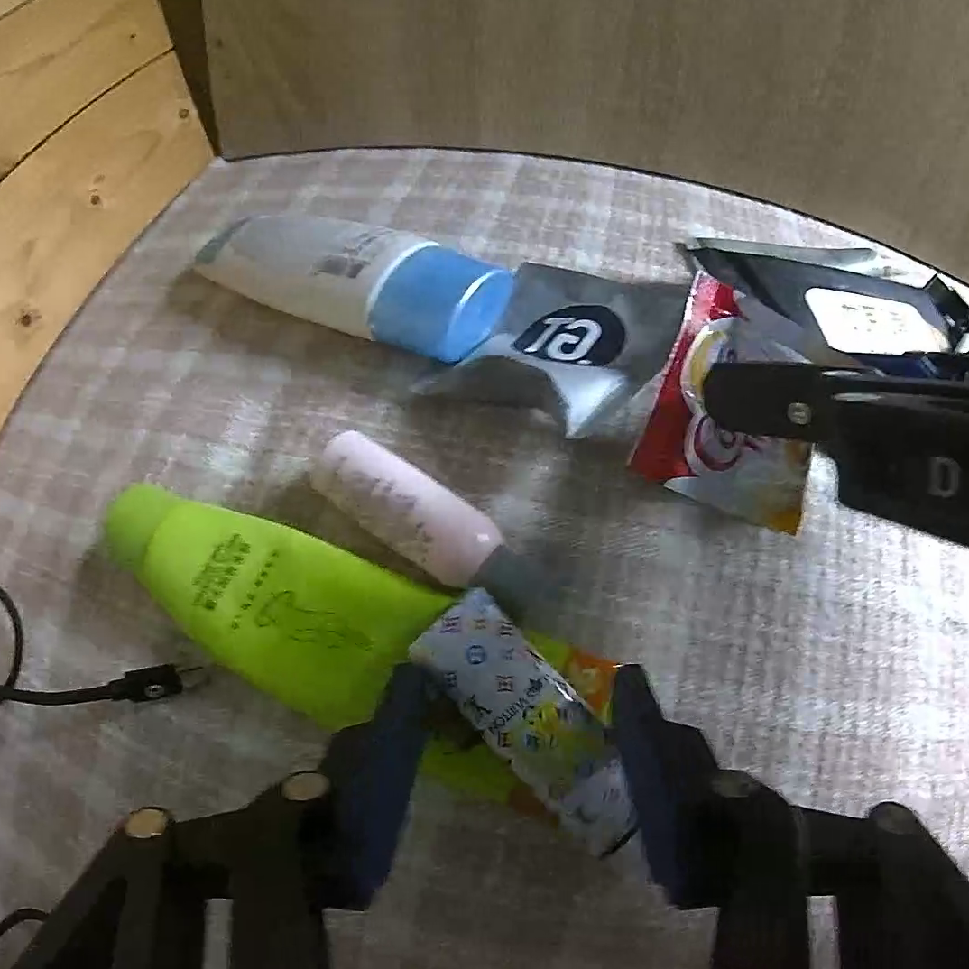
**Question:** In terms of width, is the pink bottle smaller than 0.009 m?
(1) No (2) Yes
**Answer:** (1)

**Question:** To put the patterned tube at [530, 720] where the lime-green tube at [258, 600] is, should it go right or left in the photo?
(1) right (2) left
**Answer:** (2)

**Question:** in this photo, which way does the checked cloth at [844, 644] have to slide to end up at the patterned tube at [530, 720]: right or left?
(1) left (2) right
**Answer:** (1)

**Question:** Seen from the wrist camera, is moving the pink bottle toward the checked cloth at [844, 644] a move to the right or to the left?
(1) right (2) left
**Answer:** (1)

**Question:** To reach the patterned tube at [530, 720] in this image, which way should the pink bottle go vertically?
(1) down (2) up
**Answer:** (1)

